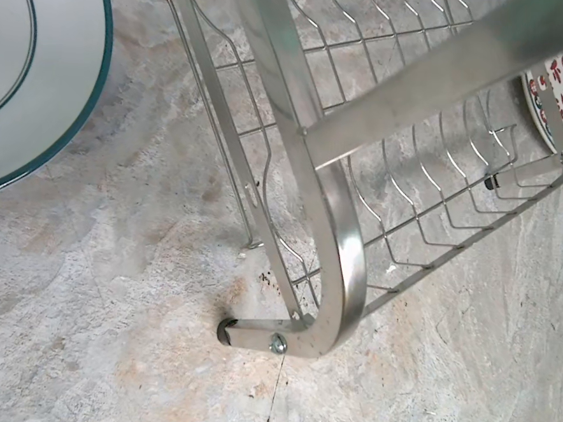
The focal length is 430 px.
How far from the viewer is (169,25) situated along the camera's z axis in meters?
0.287

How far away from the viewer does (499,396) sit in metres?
0.387

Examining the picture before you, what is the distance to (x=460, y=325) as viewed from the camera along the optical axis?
1.230 feet

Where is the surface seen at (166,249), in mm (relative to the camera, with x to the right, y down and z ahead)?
(-68, 22, 260)

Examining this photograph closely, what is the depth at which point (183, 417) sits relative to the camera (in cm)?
24.8

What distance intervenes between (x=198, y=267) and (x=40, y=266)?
3.30 inches

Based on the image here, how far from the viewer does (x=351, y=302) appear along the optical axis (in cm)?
14.4

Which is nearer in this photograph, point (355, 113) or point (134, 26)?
point (355, 113)

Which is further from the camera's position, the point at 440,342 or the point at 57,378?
the point at 440,342

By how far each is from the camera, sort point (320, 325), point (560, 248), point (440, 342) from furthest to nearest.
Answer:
point (560, 248), point (440, 342), point (320, 325)

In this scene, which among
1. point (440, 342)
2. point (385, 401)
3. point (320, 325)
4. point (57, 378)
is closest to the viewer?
point (320, 325)

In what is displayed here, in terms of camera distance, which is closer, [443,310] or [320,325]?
[320,325]

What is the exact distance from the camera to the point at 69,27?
0.247 metres

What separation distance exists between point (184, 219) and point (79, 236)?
0.059 meters

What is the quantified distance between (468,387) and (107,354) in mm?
301

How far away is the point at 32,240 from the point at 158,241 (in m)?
0.063

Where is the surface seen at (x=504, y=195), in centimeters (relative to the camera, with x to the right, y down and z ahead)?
(23.4, -1.5, 43.9)

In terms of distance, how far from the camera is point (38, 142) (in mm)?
224

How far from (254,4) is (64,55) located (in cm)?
15.8

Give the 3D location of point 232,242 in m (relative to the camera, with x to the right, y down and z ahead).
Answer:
(-0.031, 0.020, 0.281)

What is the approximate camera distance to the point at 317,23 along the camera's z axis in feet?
1.140

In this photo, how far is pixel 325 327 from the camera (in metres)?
0.156

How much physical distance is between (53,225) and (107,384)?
0.085m
